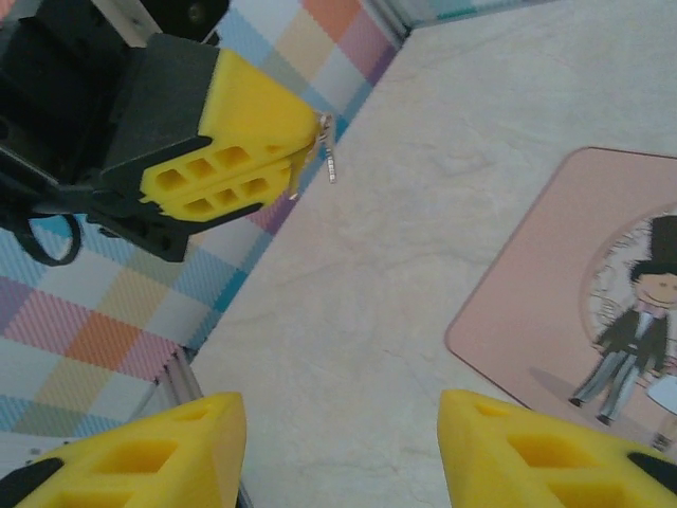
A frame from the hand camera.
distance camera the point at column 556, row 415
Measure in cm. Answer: 23cm
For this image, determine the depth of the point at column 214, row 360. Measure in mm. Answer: 656mm
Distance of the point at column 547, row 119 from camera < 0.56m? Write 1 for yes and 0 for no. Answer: 1
